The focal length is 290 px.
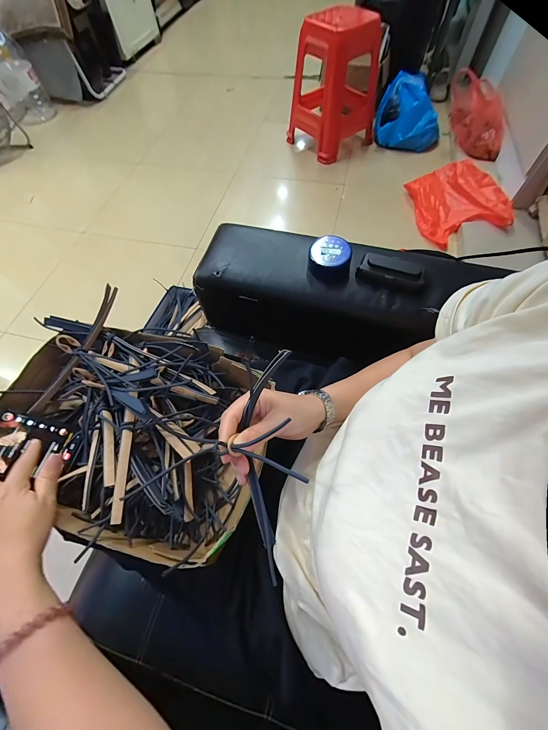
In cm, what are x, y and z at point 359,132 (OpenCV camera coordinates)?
(44.4, -121.1, 150.9)

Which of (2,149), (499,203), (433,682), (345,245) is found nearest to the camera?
(433,682)

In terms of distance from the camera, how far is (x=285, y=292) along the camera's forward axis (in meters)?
0.51

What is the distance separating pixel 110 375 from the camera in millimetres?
377

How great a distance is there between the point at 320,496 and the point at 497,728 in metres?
0.17

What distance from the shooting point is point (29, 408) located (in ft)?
1.29

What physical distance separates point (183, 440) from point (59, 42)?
106.94 inches

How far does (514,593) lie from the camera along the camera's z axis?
0.15 metres

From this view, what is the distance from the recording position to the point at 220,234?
56.0cm

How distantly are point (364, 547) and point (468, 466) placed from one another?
0.09 m

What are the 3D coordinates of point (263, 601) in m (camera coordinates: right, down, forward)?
(-0.012, 0.264, 0.326)

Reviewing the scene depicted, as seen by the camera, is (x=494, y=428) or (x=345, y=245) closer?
(x=494, y=428)

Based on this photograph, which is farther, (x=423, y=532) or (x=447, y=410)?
(x=447, y=410)

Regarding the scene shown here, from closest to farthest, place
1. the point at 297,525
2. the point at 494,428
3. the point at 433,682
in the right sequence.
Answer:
1. the point at 433,682
2. the point at 494,428
3. the point at 297,525

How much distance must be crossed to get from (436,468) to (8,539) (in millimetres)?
369

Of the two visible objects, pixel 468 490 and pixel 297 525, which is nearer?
pixel 468 490

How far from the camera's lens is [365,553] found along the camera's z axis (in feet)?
0.70

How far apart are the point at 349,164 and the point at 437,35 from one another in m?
0.70

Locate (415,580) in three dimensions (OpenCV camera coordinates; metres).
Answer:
(0.090, 0.137, 0.186)

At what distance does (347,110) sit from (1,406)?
5.881 feet

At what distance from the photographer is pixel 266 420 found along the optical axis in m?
0.29

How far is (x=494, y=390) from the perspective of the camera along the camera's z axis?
20.6 cm

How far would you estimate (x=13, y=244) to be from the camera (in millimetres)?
1555
